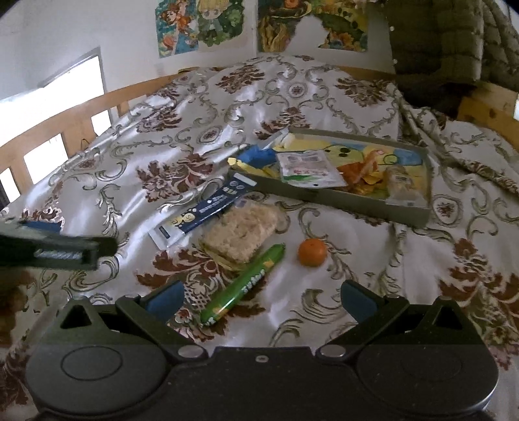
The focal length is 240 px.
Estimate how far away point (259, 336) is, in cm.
21.9
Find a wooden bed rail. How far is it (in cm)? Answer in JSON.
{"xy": [65, 129], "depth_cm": 46.0}
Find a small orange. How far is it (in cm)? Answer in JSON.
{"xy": [312, 253], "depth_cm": 28.4}
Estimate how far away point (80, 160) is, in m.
0.409
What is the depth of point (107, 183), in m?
0.379
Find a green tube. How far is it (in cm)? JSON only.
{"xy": [245, 285], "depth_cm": 26.1}
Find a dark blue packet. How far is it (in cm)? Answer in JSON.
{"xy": [204, 209], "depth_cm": 34.8}
